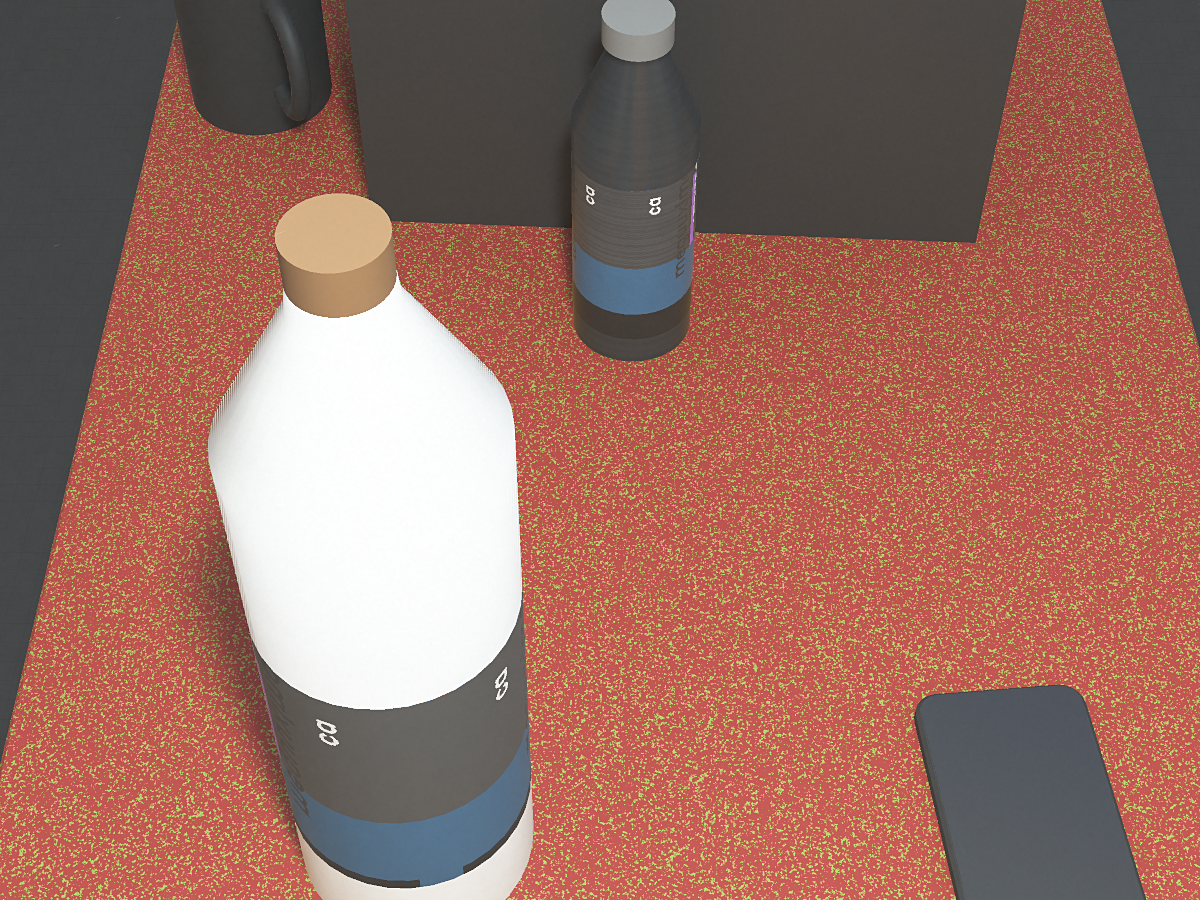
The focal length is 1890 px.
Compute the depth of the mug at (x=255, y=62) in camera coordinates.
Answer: 95.1cm.
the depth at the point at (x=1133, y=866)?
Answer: 70.4cm.
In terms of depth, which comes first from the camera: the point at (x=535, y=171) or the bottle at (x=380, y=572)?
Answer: The bottle at (x=380, y=572).
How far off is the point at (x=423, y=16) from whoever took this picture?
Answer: 84.7cm.
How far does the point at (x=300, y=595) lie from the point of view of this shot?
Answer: 53.6cm.
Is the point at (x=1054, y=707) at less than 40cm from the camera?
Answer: No.
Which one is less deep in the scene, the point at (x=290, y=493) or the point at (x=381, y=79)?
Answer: The point at (x=290, y=493).
